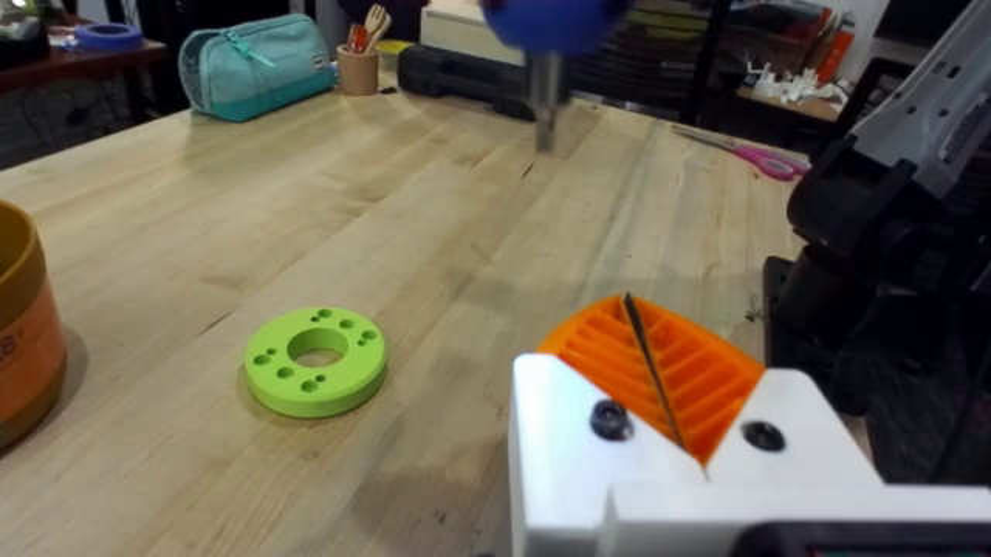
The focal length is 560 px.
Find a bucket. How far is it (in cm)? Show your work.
Pixel: (24, 334)
Edges: (34, 225), (34, 429)
Apparent span = 429 - 225 = 204 px
Real span ~ 11.2 cm
Distance from the camera = focal length * real span / apparent span = 560 * 11.2 / 204 = 30.7 cm
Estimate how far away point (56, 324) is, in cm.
32.4
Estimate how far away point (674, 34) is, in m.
1.84
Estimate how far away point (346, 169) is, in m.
0.62
